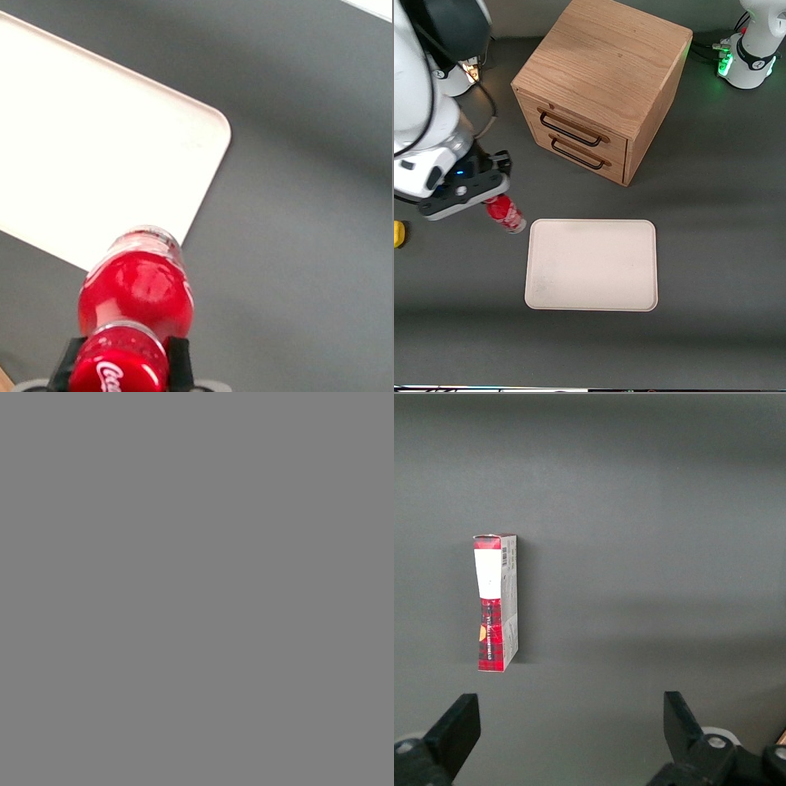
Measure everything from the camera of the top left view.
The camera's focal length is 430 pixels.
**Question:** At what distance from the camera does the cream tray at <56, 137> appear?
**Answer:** 556 millimeters

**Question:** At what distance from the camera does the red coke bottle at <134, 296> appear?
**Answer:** 149 millimeters

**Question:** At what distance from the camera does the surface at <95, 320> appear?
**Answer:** 150 millimeters

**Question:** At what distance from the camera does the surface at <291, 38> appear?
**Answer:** 586 millimeters

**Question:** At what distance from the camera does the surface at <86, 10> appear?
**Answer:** 560 millimeters

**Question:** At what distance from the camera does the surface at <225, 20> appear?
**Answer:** 578 millimeters

